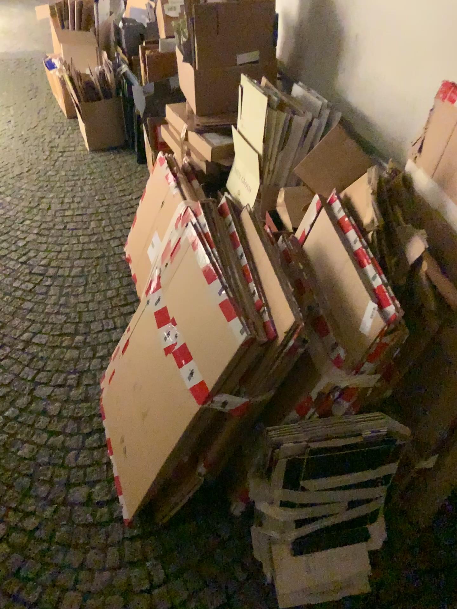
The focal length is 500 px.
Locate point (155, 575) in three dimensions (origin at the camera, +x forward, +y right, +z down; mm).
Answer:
(1540, -222, 847)

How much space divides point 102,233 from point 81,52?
5.94 feet

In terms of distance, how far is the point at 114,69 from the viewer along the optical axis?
362 centimetres

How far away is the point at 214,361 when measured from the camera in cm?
133

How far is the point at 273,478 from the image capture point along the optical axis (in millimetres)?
1380

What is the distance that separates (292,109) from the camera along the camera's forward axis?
1.89 m

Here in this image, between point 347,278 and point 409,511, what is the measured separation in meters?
0.84

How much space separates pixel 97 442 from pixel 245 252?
958 mm

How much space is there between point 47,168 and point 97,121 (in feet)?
1.59

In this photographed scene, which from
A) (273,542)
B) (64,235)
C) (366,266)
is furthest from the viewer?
(64,235)

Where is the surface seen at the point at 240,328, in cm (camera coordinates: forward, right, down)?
(125, 3, 7)

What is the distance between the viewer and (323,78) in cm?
218

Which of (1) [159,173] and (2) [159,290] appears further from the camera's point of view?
(1) [159,173]

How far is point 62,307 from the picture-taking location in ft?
7.84

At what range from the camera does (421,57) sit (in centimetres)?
158

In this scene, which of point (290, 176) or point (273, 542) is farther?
point (290, 176)

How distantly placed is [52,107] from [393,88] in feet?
10.9

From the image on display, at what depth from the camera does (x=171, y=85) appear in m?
2.76

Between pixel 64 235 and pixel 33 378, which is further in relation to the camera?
pixel 64 235

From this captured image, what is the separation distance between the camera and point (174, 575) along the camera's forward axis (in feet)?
5.05

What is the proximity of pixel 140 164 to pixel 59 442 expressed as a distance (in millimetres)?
2186

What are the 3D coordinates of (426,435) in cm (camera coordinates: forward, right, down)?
(151, 59, 41)

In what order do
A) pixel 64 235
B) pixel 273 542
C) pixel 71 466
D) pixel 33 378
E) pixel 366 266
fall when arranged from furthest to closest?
1. pixel 64 235
2. pixel 33 378
3. pixel 71 466
4. pixel 273 542
5. pixel 366 266
